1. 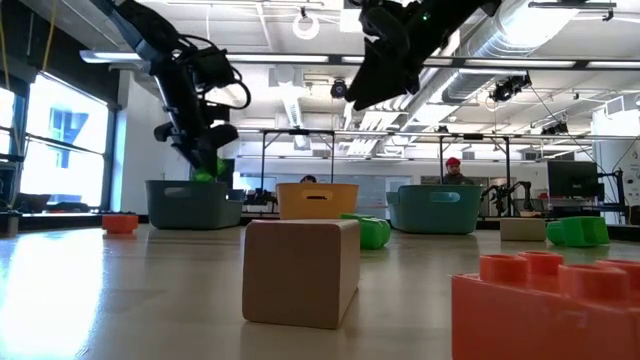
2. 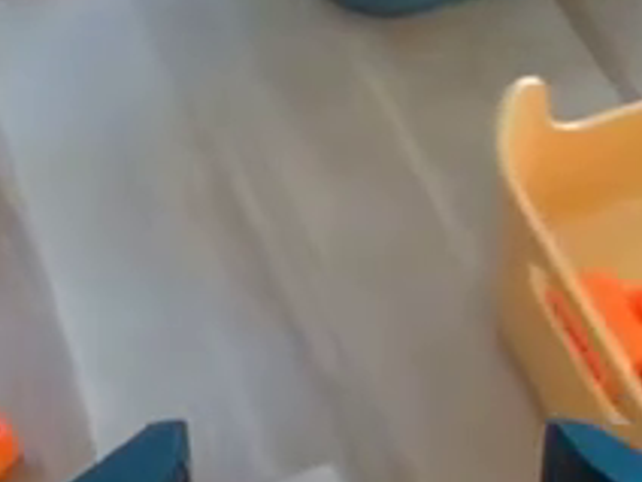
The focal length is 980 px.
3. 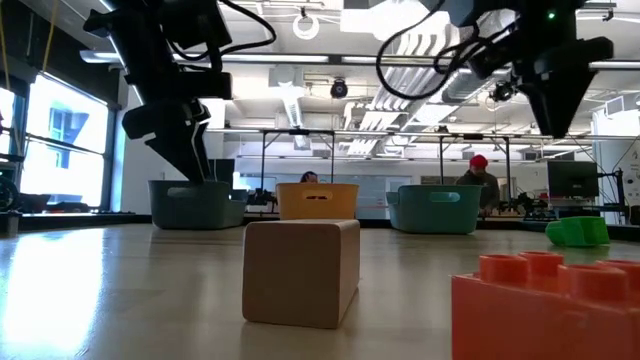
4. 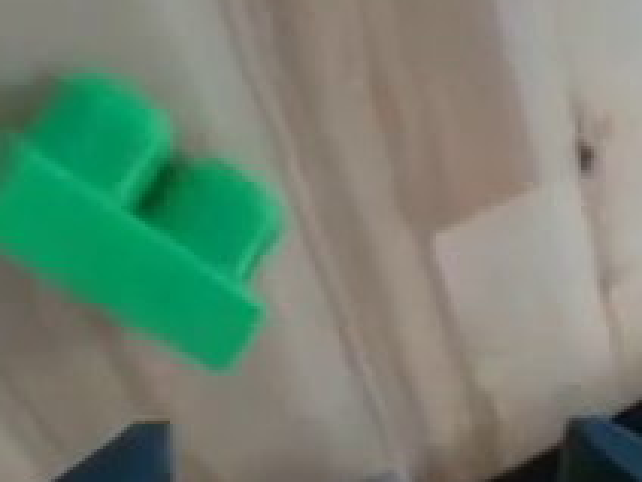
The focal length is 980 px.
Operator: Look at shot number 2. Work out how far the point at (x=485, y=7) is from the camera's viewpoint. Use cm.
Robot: Around 40.3 centimeters.
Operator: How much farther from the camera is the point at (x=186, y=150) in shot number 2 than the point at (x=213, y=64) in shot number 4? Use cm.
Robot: 13.7 centimeters.
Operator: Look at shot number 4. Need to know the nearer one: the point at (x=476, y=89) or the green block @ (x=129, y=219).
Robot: The green block @ (x=129, y=219).
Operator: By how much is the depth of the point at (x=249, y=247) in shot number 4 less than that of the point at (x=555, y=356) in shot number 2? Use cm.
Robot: 6.5 centimeters.
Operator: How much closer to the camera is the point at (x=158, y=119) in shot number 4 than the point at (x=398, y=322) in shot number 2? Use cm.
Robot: 12.5 centimeters.
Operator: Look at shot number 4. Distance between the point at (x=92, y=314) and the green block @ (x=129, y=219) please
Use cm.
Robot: Around 4.9 centimeters.
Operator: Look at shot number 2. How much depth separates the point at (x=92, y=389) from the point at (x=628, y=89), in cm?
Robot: Around 8.1 centimeters.
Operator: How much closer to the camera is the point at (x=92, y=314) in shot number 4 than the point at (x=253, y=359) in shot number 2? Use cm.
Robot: 8.5 centimeters.
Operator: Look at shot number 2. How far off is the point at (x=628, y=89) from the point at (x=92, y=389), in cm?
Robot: Around 23.2 centimeters.
